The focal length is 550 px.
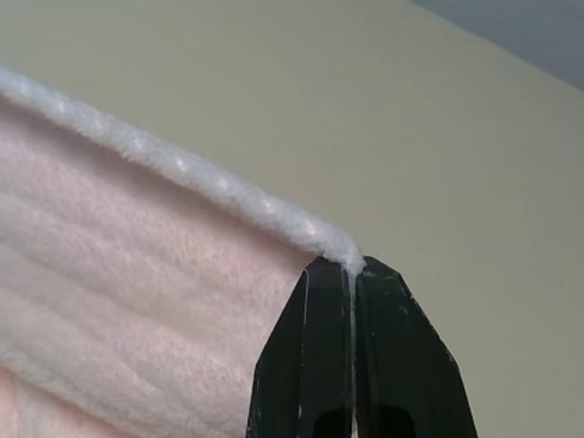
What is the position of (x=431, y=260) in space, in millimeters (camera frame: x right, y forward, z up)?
(97, 380, -29)

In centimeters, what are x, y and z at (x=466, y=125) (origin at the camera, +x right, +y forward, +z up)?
(18.7, 59.0, 10.0)

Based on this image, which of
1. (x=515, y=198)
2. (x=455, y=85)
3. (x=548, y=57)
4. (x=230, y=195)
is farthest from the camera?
(x=548, y=57)

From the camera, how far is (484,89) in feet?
2.305

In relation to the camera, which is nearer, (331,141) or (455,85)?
(331,141)

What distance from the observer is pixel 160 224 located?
0.531 ft

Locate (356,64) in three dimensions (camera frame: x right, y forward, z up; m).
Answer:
(0.073, 0.619, 0.174)

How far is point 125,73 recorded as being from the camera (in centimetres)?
42.8

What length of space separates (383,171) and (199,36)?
22.7 cm

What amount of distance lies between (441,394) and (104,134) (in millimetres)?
116

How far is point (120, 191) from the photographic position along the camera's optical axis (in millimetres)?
165

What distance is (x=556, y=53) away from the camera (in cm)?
110.6

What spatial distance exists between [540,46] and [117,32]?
3.077ft

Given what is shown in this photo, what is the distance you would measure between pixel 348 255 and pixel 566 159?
58.2 centimetres

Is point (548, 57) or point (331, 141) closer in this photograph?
point (331, 141)

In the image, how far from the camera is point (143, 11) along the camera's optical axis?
52.8cm

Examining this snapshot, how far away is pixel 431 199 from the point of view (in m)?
0.446

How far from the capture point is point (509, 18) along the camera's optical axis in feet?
3.679

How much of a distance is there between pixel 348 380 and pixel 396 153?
41.9 cm

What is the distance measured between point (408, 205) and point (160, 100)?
206mm

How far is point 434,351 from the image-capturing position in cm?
8.9

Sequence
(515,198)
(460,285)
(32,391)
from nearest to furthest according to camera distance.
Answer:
(32,391) → (460,285) → (515,198)
